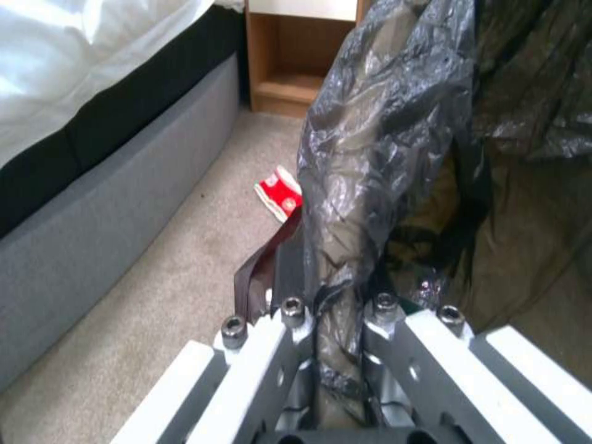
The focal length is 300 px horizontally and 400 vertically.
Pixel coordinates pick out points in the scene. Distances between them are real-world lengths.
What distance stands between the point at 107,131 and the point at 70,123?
0.076m

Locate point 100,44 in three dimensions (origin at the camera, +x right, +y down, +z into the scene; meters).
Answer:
(-0.309, -0.214, 0.471)

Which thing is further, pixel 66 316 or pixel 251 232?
pixel 251 232

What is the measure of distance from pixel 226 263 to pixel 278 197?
20.5cm

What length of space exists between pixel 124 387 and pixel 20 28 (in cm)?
41.1

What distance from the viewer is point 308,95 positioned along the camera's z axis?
1114 mm

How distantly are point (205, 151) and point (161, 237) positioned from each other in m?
0.245

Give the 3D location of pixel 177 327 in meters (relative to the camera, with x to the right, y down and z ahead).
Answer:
(-0.227, 0.149, 0.577)

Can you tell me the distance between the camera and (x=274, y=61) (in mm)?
1220

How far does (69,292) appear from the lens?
0.545 metres

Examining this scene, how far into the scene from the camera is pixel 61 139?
0.487 m

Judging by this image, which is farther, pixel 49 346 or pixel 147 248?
pixel 147 248

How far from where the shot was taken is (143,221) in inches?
26.76

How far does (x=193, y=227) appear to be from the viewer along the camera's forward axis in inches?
29.89

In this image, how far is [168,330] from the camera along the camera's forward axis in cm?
57.2

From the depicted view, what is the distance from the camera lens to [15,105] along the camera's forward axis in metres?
0.373

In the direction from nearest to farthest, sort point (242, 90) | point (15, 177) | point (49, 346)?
point (15, 177)
point (49, 346)
point (242, 90)

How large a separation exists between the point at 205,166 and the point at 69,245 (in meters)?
0.420

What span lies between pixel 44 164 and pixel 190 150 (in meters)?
0.361

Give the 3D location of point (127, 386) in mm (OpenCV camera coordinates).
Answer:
(-283, 205, 502)

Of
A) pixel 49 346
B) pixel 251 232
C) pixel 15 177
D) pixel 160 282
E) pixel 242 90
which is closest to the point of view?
pixel 15 177

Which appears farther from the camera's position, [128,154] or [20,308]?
[128,154]

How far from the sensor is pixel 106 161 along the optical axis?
577 millimetres
